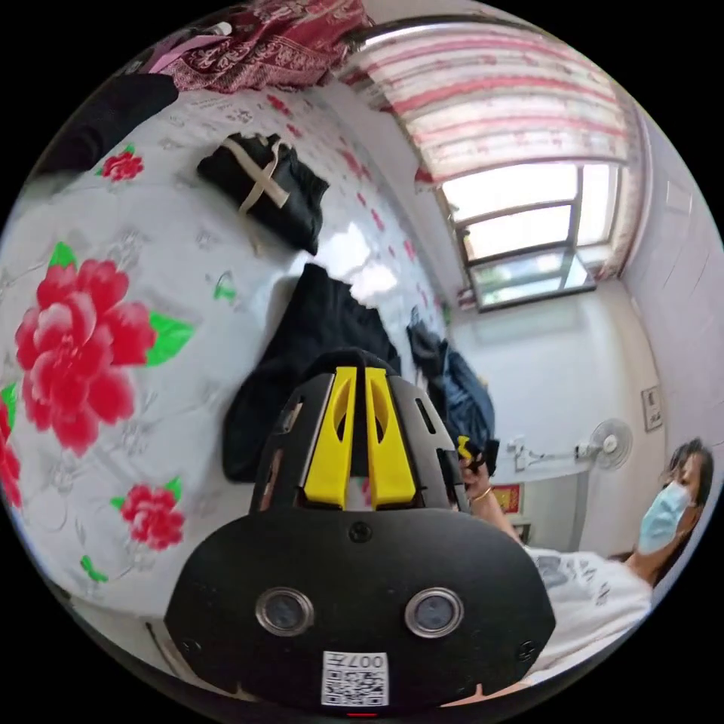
Please tell me whether the spot at (526, 351) or the spot at (348, 313) is farther from the camera.
Answer: the spot at (526, 351)
Please tell me whether the spot at (380, 223) or the spot at (200, 361) is farther from the camera.
Answer: the spot at (380, 223)
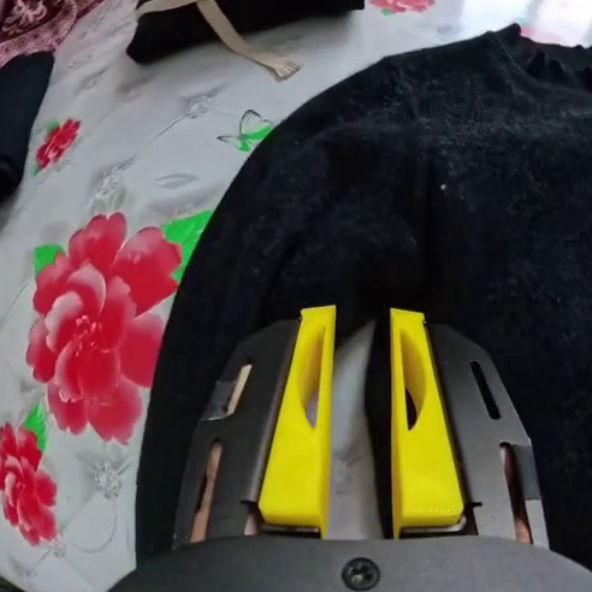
Please tell me whether the spot at (110, 509) or the spot at (125, 170) is farther from the camera.
Answer: the spot at (125, 170)
Please tell me whether the spot at (260, 444) or the spot at (130, 277) is farther from the camera.
Answer: the spot at (130, 277)
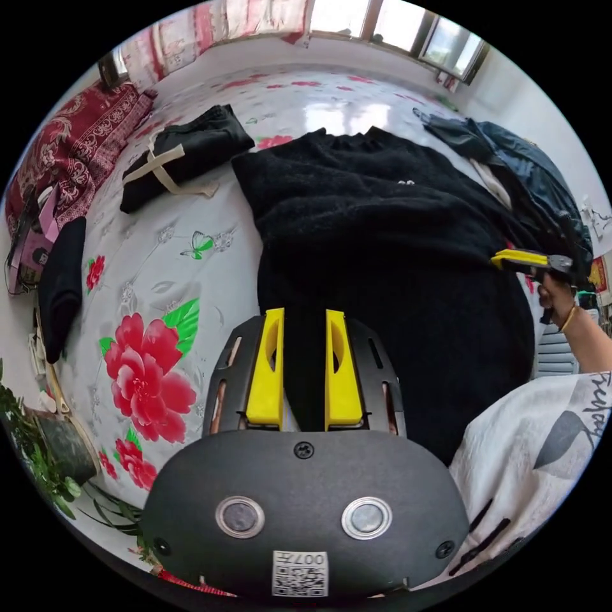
Please tell me whether the spot at (363, 378) or the spot at (189, 204) is farther from the camera.
Answer: the spot at (189, 204)
